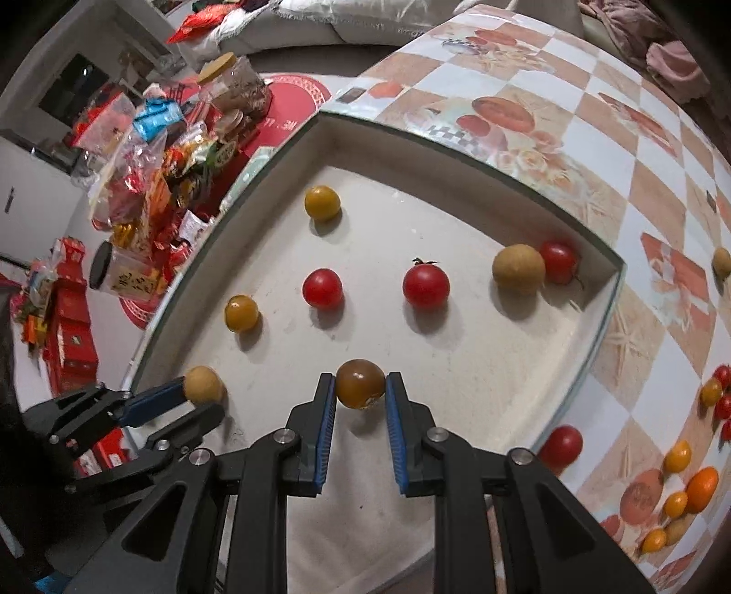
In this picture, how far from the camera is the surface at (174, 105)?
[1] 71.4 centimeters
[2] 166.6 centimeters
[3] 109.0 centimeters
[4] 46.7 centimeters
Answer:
4
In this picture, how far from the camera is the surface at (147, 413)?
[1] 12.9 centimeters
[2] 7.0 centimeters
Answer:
1
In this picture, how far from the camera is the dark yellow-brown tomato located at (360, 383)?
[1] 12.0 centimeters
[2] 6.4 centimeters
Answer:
1
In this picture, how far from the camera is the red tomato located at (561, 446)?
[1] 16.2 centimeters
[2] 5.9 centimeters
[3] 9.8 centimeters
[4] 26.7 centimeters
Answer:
3
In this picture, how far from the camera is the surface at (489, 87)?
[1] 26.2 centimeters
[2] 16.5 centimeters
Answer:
2
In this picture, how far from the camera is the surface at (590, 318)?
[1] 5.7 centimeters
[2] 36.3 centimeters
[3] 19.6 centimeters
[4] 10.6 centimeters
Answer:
4
